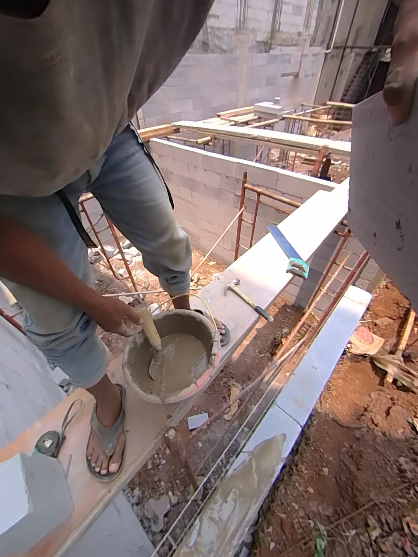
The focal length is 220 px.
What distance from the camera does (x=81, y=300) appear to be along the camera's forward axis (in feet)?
1.42

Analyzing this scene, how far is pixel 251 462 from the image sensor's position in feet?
1.97

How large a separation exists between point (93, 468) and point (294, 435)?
554mm

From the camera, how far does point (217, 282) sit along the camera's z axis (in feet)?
3.75

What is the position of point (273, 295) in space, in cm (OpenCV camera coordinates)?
(30.7, 8.2, 106.9)

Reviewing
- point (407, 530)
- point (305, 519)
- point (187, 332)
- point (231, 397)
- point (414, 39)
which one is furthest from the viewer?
point (231, 397)

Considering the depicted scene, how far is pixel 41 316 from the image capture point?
435 millimetres

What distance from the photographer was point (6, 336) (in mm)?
1867

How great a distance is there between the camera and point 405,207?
223 mm

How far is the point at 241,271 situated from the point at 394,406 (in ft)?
5.96

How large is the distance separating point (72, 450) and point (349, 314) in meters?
1.07

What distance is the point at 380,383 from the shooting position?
2.10 m

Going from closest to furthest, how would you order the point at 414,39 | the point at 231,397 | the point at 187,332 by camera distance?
1. the point at 414,39
2. the point at 187,332
3. the point at 231,397

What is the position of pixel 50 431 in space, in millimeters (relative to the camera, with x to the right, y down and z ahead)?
(-452, 436, 641)

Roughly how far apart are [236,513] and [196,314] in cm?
50.1

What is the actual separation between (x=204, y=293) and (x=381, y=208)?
880 millimetres

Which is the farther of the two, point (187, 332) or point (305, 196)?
point (305, 196)

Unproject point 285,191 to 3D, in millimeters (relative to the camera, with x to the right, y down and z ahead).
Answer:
(869, -997, 2568)

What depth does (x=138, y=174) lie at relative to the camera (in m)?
0.48

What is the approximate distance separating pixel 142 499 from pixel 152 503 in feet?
0.26

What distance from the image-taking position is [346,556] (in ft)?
4.22

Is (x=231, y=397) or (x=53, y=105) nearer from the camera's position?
(x=53, y=105)

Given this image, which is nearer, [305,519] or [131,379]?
[131,379]
